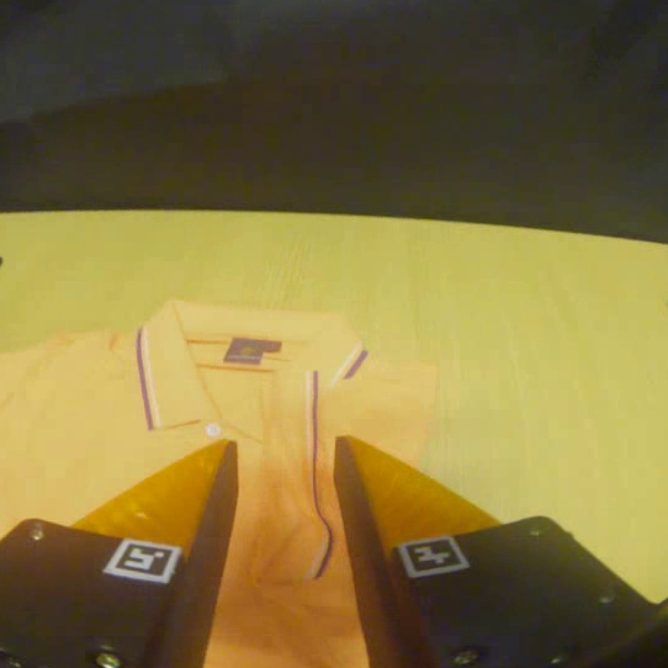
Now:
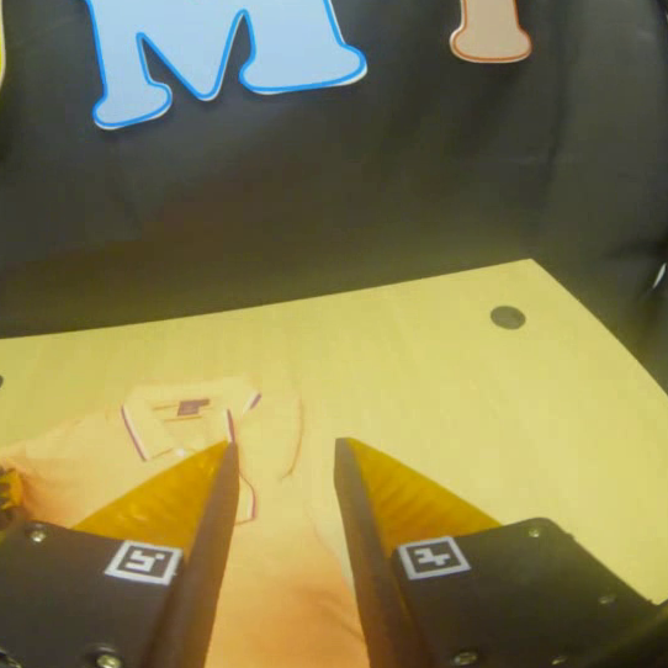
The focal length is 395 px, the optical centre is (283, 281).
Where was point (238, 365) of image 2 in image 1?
[333, 296]
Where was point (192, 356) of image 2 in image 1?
[266, 270]
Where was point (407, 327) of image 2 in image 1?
[572, 293]
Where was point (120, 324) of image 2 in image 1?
[175, 213]
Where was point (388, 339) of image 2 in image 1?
[550, 304]
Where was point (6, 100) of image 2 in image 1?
out of view
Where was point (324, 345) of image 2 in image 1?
[464, 293]
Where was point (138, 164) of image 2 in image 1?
out of view
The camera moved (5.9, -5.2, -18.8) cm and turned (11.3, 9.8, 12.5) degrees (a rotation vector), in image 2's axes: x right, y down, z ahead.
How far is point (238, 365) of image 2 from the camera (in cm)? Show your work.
In image 1: (333, 296)
Lens distortion: too large to triangulate
Depth: about 54.4 cm
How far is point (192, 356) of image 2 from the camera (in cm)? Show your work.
In image 1: (266, 270)
Lens distortion: too large to triangulate
Depth: about 57.4 cm
